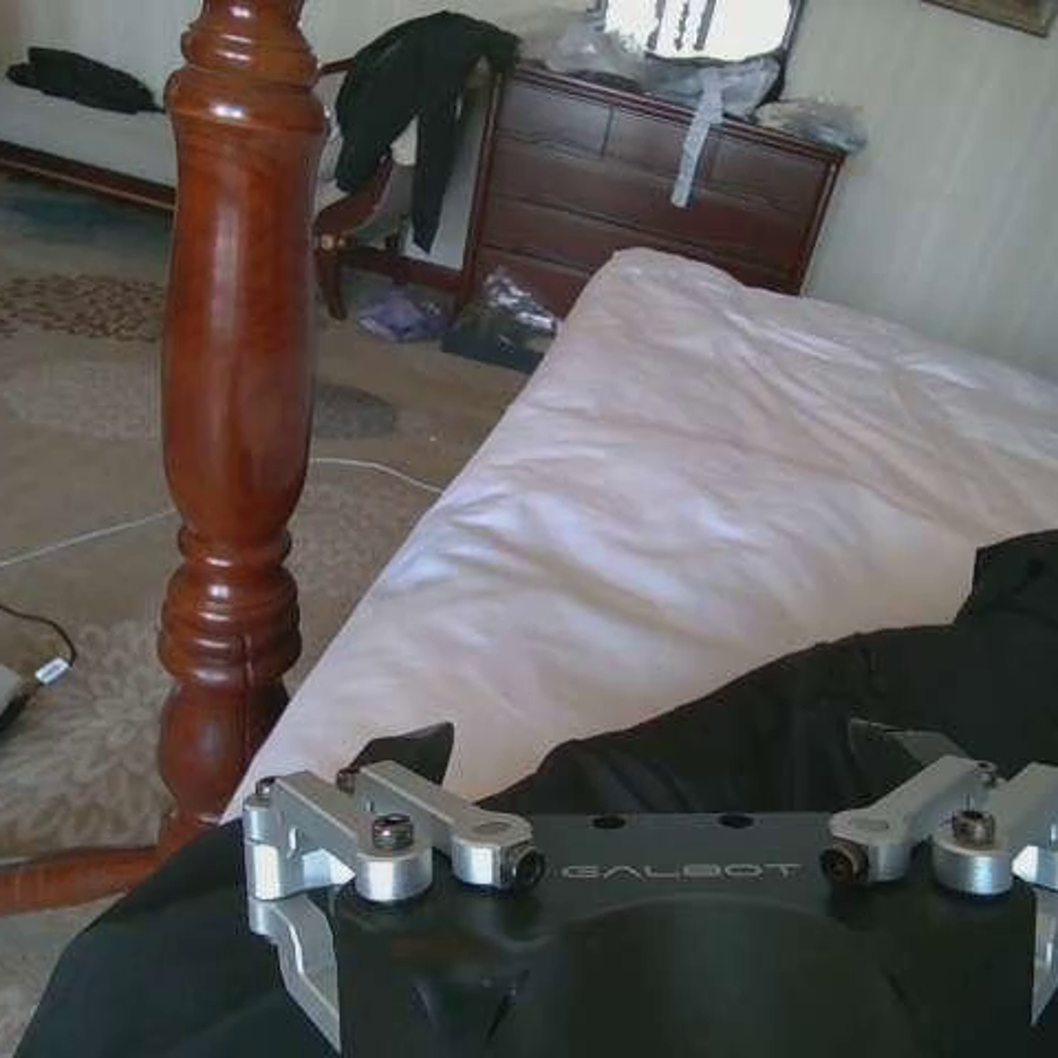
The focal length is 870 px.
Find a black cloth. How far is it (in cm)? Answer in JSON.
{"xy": [411, 76], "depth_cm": 250.1}
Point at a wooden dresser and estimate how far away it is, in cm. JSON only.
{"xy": [583, 155], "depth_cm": 286.9}
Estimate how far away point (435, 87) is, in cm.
250.1
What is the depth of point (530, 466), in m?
0.657
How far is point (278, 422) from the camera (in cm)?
58.0
